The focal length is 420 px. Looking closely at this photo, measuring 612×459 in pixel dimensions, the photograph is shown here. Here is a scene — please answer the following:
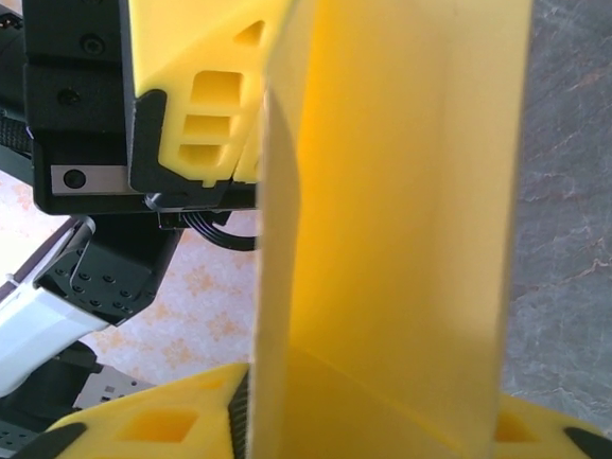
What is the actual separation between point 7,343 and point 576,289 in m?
0.410

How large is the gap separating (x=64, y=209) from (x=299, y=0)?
0.343 feet

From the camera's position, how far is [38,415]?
0.369 meters

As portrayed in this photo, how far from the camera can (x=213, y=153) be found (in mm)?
103

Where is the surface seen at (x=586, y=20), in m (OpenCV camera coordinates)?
(0.251, -0.187, 0.355)

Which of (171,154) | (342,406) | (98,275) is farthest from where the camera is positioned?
(98,275)

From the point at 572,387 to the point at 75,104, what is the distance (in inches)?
12.59

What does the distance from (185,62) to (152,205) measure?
55 millimetres

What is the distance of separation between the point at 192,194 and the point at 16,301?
0.234 meters

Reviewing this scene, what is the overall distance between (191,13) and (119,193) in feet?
0.271

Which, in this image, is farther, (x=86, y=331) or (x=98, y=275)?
(x=86, y=331)

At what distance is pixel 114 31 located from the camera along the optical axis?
0.416 ft

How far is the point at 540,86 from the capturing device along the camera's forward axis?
1.294 ft

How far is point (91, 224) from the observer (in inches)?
8.89

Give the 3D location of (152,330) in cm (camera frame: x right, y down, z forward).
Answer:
(-29.5, 19.3, 80.8)

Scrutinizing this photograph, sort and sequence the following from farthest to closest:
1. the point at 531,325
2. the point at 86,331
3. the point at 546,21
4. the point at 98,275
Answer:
the point at 546,21, the point at 531,325, the point at 86,331, the point at 98,275

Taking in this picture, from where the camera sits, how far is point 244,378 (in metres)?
0.082

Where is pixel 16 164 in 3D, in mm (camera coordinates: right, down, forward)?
(-144, -32, 211)

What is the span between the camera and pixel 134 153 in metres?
0.093

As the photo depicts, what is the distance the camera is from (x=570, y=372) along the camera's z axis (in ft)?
0.897

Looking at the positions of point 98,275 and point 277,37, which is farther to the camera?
point 98,275

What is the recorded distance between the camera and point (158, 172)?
0.332 ft

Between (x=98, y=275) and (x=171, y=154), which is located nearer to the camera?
(x=171, y=154)
